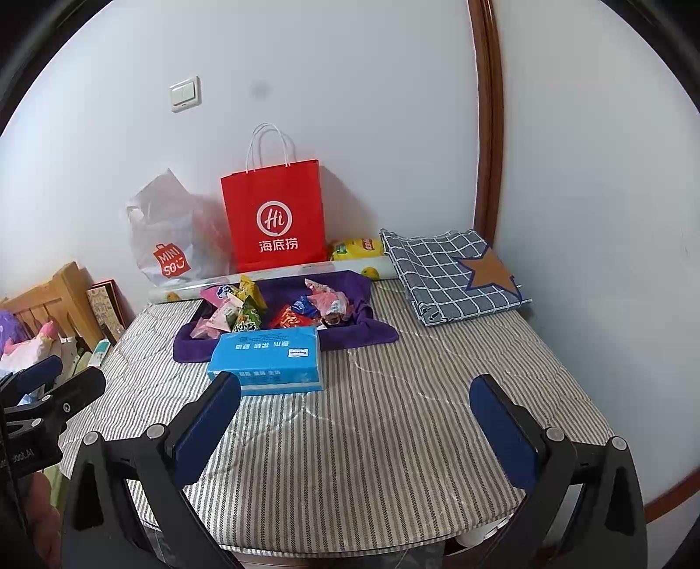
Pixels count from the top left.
- viewer distance to pixel x=480, y=228: 0.725 metres
- pixel x=344, y=461 depth value: 0.264 metres
- est. distance pixel x=268, y=209 to the red paper bag @ x=274, y=219: 0.027 metres
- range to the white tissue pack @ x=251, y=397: Not found
- pixel of the striped table: x=394, y=416
- range to the blue tissue pack: 0.336 metres
